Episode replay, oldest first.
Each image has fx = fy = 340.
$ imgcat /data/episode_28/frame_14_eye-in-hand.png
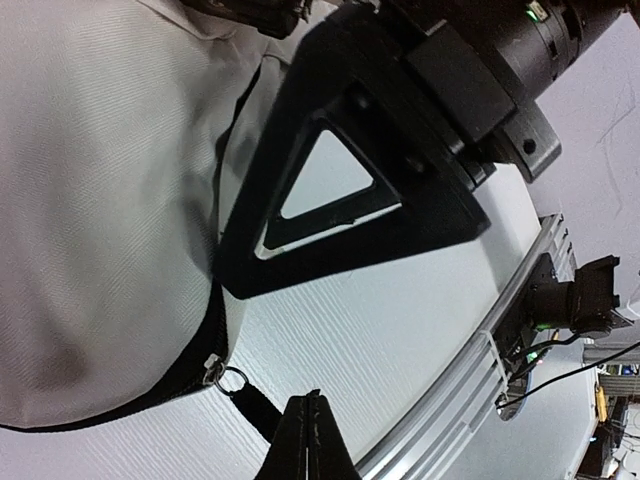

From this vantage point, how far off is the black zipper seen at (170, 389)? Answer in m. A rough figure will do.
0.20
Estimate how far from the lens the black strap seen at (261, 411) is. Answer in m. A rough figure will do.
0.23
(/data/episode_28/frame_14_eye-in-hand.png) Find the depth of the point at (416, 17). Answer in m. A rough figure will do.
0.07
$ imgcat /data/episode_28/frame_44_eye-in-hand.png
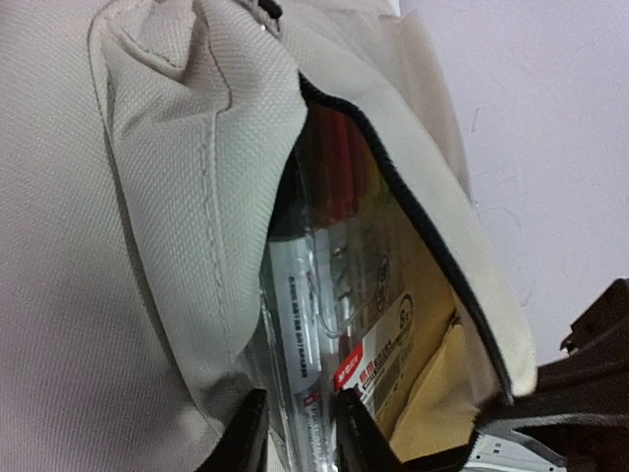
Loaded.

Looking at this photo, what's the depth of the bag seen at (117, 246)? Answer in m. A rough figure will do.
0.07
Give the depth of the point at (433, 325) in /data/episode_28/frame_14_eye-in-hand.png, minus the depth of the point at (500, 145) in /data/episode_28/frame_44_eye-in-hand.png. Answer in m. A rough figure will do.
-0.15
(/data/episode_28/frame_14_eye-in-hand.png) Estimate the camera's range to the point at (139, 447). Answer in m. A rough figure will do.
0.18
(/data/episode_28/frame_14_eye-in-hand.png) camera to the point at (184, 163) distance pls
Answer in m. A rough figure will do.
0.22
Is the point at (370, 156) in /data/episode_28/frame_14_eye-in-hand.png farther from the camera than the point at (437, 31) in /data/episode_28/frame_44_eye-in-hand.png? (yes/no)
no
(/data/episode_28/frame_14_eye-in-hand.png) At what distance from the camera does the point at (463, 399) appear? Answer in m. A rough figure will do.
0.31
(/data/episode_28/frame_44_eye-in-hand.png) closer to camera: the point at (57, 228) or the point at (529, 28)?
point at (57, 228)
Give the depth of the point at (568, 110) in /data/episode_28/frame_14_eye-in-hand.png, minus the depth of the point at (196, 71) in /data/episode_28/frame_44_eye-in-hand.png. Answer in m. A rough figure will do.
0.31
